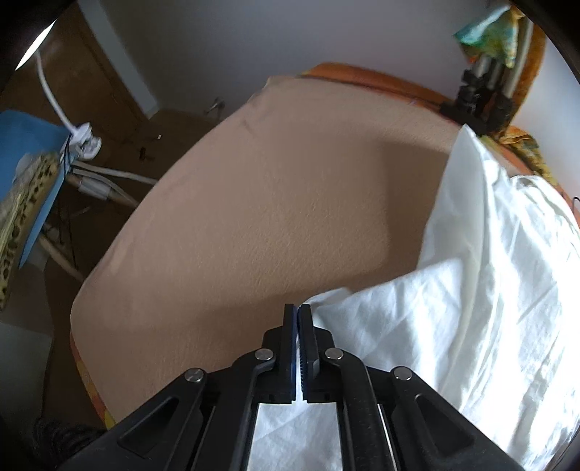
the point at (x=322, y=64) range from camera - 29.9 centimeters
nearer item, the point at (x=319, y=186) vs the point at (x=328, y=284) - the point at (x=328, y=284)
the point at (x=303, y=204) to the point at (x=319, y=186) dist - 2.1 centimeters
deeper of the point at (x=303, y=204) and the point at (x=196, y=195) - the point at (x=196, y=195)
